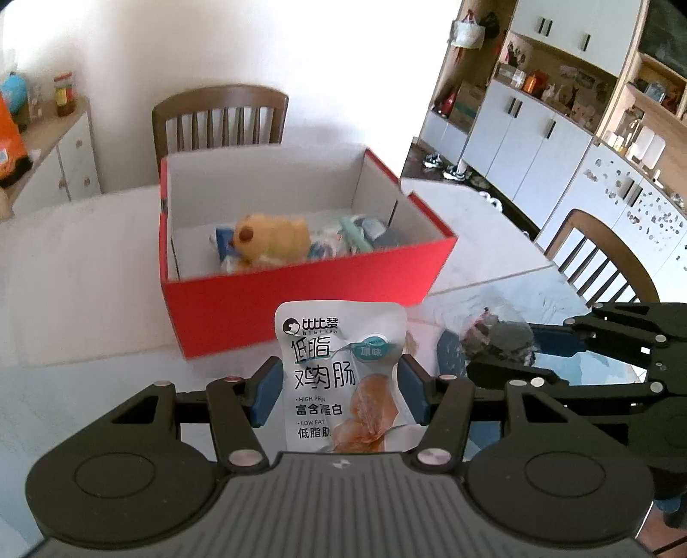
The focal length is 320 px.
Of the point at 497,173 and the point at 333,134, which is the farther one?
the point at 497,173

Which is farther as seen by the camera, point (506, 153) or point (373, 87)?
point (506, 153)

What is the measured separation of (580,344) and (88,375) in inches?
16.23

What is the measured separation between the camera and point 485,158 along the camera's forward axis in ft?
7.473

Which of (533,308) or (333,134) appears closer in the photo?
(533,308)

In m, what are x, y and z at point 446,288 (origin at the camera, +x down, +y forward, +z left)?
(0.003, 0.423, -0.145)

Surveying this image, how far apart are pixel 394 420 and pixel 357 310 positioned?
58 mm

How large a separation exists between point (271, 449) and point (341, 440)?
0.440 ft

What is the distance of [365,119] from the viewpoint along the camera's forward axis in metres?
1.163

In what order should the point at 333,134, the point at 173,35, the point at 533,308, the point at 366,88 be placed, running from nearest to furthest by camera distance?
1. the point at 533,308
2. the point at 173,35
3. the point at 366,88
4. the point at 333,134

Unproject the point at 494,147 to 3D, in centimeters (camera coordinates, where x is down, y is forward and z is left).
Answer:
(-109.1, 215.3, -121.8)

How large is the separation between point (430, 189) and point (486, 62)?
2.590 meters

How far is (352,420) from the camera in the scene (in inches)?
5.53

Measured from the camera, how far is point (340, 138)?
3.928 feet

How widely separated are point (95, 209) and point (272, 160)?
0.301 metres

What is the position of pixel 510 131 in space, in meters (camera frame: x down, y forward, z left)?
(-1.156, 1.967, -1.277)

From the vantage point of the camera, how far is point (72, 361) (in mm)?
236

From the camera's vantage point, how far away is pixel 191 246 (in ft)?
1.237

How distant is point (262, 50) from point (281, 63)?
0.085 m

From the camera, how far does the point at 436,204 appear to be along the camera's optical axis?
1.909 feet

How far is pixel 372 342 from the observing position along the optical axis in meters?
0.155

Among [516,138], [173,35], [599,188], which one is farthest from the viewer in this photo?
[516,138]

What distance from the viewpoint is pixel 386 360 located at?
152 millimetres
